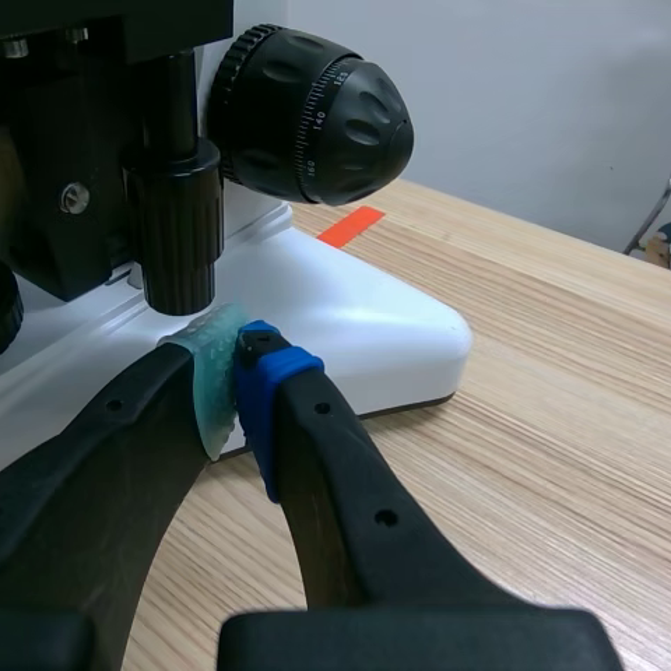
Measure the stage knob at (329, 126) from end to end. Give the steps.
Real size: about 6.7 cm
Edges: (211, 91), (412, 151)
Apparent size = sqrt((412 - 211)^2 + (151 - 91)^2) = 210 px
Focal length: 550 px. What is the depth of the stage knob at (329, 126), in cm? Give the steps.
Depth = focal length * real size / apparent size = 550 * 6.7 / 210 = 17.5 cm
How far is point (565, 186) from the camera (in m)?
1.166
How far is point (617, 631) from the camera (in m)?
0.184
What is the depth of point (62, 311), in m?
0.184
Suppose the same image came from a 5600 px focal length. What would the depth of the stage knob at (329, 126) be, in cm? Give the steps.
Depth = focal length * real size / apparent size = 5600 * 6.7 / 210 = 178.7 cm
